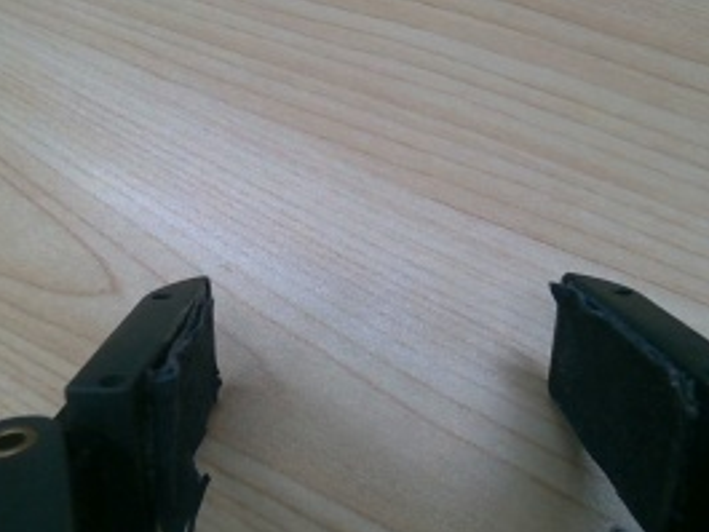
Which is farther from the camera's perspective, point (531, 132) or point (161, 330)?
point (531, 132)

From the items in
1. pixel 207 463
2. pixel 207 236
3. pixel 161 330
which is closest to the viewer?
pixel 161 330

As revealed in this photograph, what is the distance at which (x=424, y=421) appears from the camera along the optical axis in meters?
0.107

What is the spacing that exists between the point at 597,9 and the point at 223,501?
0.165m

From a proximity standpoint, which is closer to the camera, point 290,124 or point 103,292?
point 103,292

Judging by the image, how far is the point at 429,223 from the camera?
0.426 feet

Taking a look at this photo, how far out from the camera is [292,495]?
0.325 feet

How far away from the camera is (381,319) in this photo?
11.7 cm

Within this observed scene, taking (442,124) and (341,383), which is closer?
(341,383)

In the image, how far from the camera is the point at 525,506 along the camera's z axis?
0.327 feet

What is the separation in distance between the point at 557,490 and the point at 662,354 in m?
0.044

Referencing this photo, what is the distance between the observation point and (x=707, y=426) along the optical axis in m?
0.063

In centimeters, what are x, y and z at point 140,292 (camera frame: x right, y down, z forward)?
(-4.4, 0.6, 11.8)

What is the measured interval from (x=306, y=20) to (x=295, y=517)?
0.430 feet

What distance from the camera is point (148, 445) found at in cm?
6.5

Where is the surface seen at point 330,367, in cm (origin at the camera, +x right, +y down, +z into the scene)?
(-0.5, 2.0, 11.1)

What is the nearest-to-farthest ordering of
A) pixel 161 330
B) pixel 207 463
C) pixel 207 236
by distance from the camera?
1. pixel 161 330
2. pixel 207 463
3. pixel 207 236

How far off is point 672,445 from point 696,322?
0.209ft

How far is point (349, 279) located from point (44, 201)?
0.072m

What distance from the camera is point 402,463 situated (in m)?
0.102

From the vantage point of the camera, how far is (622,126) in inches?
5.79

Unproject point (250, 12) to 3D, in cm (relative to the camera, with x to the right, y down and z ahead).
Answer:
(-3.0, -7.3, 16.6)

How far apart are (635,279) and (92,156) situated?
0.126 m
